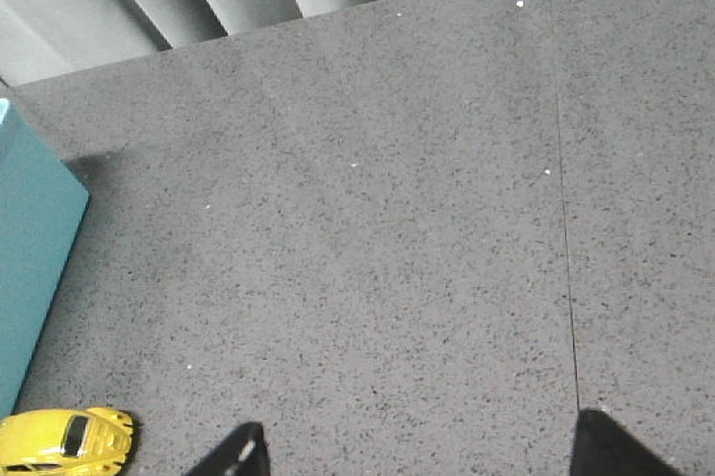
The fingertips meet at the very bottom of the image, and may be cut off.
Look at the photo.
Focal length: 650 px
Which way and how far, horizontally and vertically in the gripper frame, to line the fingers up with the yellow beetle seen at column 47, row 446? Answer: 23.1 centimetres left, 16.1 centimetres down
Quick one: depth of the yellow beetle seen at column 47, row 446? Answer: 40.1 centimetres
